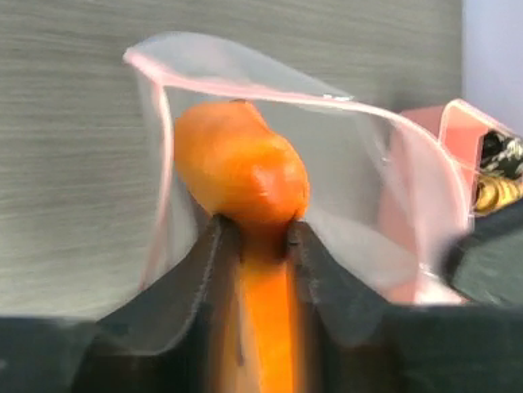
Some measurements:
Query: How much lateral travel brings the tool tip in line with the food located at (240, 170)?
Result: 0.005 m to the left
